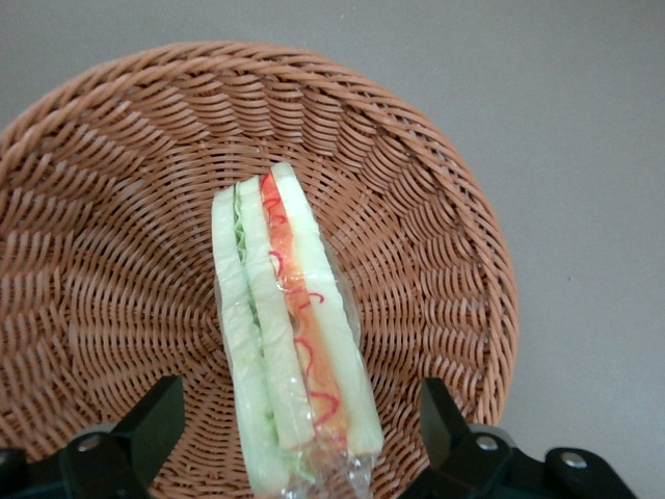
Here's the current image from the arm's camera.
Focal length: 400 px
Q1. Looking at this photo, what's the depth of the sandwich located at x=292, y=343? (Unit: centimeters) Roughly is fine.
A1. It's roughly 15 centimeters from the lens.

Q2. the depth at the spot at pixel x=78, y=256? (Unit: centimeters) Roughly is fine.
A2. It's 23 centimeters away.

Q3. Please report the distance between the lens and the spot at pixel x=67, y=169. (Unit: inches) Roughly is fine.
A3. Around 8 inches.

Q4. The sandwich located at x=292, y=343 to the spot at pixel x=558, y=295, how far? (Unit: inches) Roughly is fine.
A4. About 8 inches.

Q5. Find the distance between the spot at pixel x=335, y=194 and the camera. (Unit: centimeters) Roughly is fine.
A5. 24 centimeters, roughly.

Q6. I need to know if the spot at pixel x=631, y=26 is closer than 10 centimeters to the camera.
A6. Nope.

